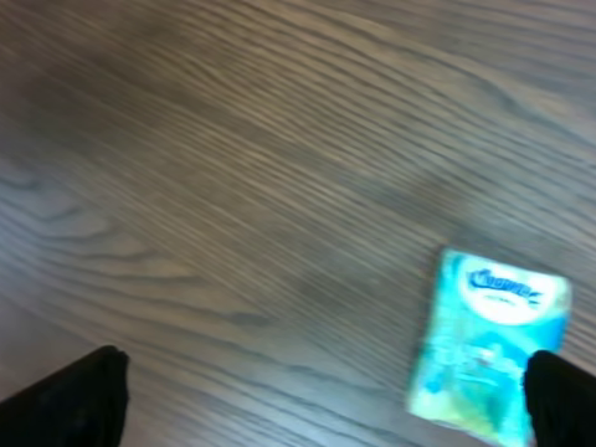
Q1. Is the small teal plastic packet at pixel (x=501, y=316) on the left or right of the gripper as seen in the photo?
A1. Right

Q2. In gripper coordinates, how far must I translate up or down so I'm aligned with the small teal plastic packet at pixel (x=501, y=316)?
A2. Down: 3.4 centimeters

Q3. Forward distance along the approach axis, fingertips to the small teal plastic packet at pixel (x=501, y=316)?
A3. 6.4 centimeters

